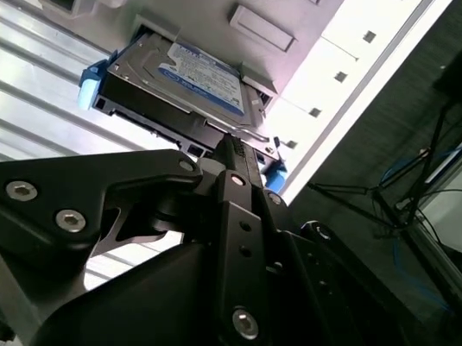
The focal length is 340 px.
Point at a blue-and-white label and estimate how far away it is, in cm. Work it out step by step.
Position in the image: (196, 70)
Endpoints: (167, 55), (241, 95)
Size in the image = √((241 - 167)² + (95 - 55)²) = 84 px
Actual size ≈ 5.7 cm
Depth = focal length · actual size / size in the image = 340 · 5.7 / 84 = 23.1 cm
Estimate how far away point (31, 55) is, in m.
0.310
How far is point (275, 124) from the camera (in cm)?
34.2
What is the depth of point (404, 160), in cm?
128.9
